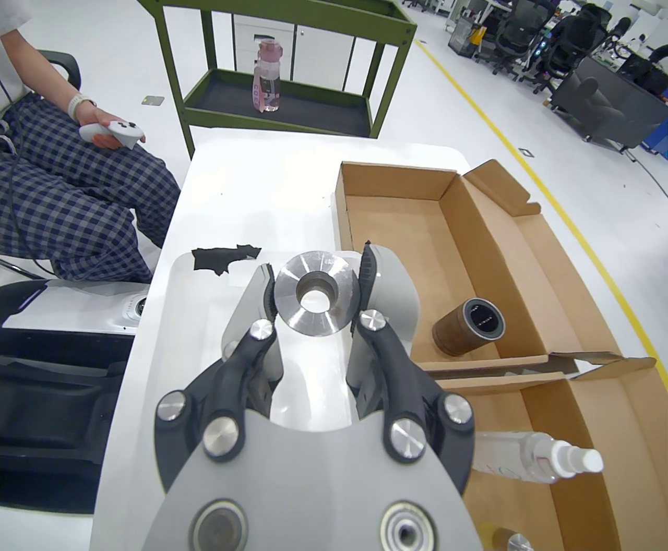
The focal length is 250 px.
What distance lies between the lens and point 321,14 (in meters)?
0.552

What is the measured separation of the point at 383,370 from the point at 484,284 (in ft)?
1.167

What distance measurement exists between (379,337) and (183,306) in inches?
9.73

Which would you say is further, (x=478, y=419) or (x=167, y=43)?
(x=167, y=43)

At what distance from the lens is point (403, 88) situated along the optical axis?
217.4 centimetres

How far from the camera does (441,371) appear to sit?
0.792 ft

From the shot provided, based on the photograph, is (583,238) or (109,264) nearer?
(109,264)

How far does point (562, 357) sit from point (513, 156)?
2194mm

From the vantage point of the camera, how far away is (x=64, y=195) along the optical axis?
1.451 ft

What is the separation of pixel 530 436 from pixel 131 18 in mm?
3936

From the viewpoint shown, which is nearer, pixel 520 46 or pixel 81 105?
pixel 81 105

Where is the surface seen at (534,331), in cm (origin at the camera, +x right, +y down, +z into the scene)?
(24.8, 7.9, 28.0)

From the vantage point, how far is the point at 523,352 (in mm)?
288

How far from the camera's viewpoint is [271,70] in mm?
844

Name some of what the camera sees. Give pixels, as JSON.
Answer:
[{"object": "silver metal ring", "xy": [317, 313]}]

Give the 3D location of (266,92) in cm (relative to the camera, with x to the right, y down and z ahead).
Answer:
(-21.7, -63.6, 89.5)

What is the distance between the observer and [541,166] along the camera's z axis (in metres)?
1.826

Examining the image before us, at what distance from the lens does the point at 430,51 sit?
2989 millimetres
